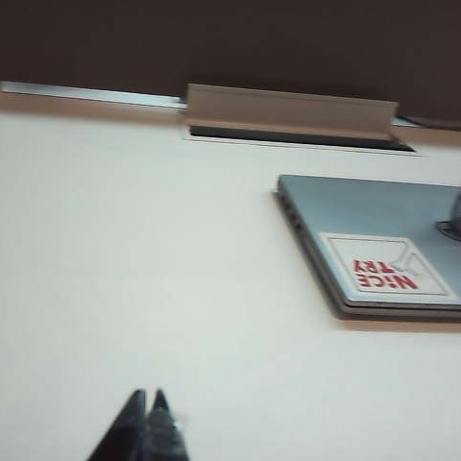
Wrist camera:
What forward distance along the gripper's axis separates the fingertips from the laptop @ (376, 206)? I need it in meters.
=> 0.368
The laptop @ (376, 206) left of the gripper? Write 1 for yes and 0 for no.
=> 0
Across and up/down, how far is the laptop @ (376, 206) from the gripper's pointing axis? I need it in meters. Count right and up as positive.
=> (0.207, -0.127)
